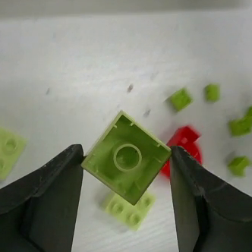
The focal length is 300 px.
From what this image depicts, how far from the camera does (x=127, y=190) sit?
0.139 meters

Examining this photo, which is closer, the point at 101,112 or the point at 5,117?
the point at 5,117

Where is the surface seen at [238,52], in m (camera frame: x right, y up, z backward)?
(0.122, 0.079, -0.311)

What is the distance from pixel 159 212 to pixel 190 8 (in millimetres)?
207

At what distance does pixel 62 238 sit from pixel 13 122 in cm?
16.1

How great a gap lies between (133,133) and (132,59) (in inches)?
6.03

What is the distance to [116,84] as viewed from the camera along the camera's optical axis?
0.272m

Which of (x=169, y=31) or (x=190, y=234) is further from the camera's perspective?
(x=169, y=31)

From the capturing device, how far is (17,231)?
0.229 ft

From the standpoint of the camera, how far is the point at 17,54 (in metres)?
0.254

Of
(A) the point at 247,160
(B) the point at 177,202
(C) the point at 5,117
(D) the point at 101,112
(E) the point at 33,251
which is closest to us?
(E) the point at 33,251

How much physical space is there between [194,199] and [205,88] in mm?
229

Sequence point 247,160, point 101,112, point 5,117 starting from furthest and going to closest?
point 247,160, point 101,112, point 5,117

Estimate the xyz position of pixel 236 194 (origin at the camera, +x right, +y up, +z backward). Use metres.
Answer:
(0.032, -0.020, -0.084)

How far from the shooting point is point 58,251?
102mm

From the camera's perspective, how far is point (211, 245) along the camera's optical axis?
0.066 m

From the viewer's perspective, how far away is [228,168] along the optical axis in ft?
0.953

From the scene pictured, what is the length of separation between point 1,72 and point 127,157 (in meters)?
0.160

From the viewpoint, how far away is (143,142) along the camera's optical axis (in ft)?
0.463

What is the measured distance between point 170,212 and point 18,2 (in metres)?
0.227

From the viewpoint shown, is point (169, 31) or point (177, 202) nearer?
point (177, 202)

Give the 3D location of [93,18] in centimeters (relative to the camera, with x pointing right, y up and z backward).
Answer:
(-3.0, 9.9, -27.4)

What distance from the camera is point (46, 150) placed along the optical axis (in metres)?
0.250
